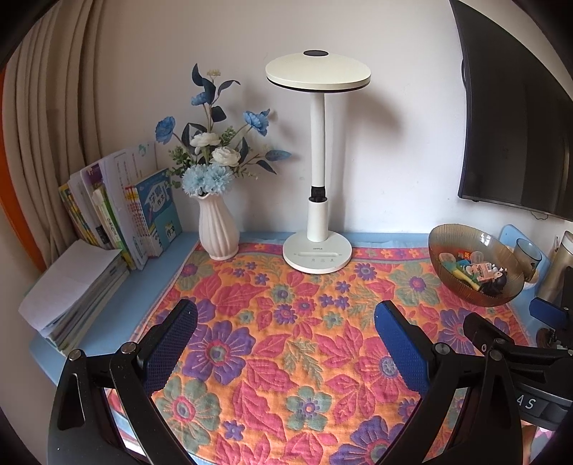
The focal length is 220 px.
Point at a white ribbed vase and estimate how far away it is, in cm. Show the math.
Location: (217, 228)
Edges: (198, 230), (235, 224)
Apparent span = √((235 - 198)² + (230 - 224)²) = 37 px
Physical span ≈ 8.3 cm
Depth = focal length × physical span / apparent span = 220 × 8.3 / 37 = 49.4 cm
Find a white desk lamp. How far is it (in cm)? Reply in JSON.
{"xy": [321, 250], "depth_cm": 48.7}
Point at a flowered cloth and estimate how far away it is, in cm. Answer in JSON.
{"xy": [285, 372], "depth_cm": 26.5}
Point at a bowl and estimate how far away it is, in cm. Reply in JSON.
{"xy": [446, 238], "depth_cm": 44.6}
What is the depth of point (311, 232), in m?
0.510
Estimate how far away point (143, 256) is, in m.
0.500
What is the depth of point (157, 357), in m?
0.065
